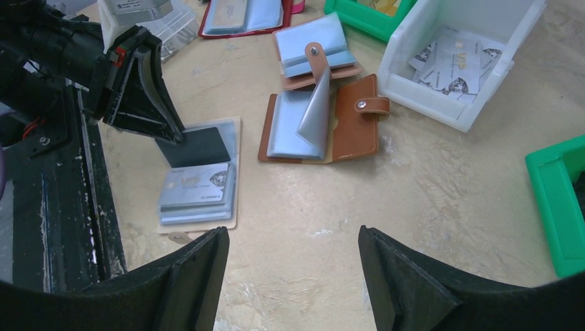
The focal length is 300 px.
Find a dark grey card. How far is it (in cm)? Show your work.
Position in the image: (201, 145)
Edges: (163, 154), (224, 143)
Size in pixels = √((224 − 163)² + (154 − 143)²) = 62 px
Real size ≈ 8.4 cm
Depth = focal length × real size / size in pixels = 300 × 8.4 / 62 = 40.6 cm
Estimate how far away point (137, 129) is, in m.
0.35
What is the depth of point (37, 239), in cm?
40.2
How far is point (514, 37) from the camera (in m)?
0.31
